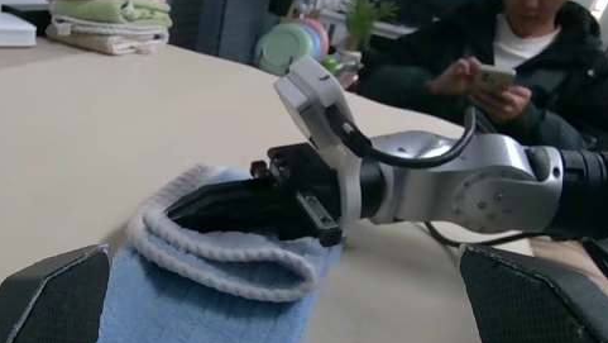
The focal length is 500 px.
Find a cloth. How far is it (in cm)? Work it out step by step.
Position in the image: (116, 10)
Endpoints: (51, 5), (167, 13)
Size in pixels = sqrt((167 - 51)**2 + (13 - 5)**2) = 116 px
Real size ~ 17.9 cm
Depth = focal length * real size / size in pixels = 500 * 17.9 / 116 = 77.2 cm
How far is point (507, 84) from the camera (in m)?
1.039
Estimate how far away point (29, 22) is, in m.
0.724
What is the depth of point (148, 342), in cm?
21.8
